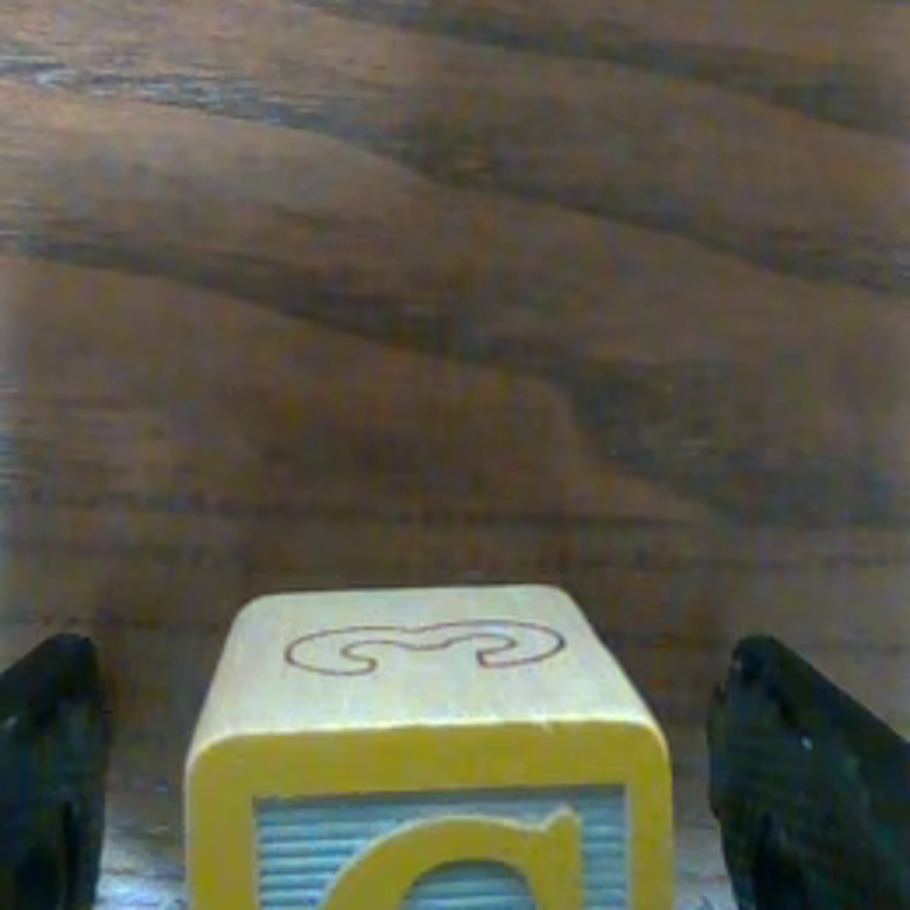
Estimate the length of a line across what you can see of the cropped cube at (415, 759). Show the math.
Actual size ≈ 2.8 cm
Edges: (190, 759), (666, 759)
Apparent size = 666 − 190 = 476 px
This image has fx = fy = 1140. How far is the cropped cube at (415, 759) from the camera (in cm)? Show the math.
Distance = focal length × actual size ÷ apparent size = 1140 × 2.8 ÷ 476 = 6.7 cm
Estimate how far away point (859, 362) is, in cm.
9.9
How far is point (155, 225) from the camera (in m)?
0.097
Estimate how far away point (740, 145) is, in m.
0.099
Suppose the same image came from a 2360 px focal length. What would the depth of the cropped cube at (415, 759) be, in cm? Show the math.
Distance = focal length × actual size ÷ apparent size = 2360 × 2.8 ÷ 476 = 13.9 cm
